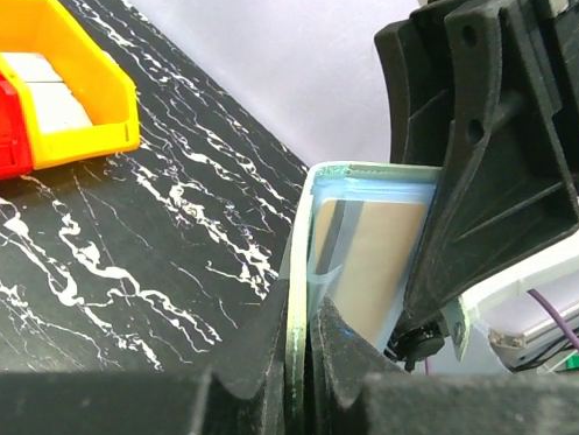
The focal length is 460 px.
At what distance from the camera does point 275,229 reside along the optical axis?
23.18 inches

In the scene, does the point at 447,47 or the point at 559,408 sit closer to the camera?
the point at 559,408

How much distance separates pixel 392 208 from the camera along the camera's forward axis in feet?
0.59

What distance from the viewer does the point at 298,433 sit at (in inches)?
3.69

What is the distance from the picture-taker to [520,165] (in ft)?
0.60

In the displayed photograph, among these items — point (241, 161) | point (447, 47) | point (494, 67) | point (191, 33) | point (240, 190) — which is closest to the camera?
point (494, 67)

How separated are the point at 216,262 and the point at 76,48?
0.27 m

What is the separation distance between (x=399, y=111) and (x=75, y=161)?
0.38 meters

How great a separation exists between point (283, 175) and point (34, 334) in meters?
0.41

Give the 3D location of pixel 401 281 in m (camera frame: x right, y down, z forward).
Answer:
(0.050, 0.029, 0.203)

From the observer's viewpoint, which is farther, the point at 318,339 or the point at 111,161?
the point at 111,161

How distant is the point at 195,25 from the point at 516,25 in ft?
2.26

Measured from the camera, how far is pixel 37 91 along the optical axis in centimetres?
48.0

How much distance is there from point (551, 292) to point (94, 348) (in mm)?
625

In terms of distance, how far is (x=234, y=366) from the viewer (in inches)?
3.10

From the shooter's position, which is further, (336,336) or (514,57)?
(514,57)

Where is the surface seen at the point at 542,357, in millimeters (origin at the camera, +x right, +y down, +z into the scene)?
(399, 220, 689)

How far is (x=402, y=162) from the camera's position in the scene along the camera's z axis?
0.21 metres

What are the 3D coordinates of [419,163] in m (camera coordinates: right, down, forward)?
(0.060, -0.024, 0.207)

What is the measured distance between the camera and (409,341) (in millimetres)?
363

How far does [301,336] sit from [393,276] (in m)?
0.10

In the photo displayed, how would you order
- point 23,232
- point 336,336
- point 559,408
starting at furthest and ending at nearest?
point 23,232 > point 336,336 > point 559,408

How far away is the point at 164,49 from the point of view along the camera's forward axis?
0.72 m
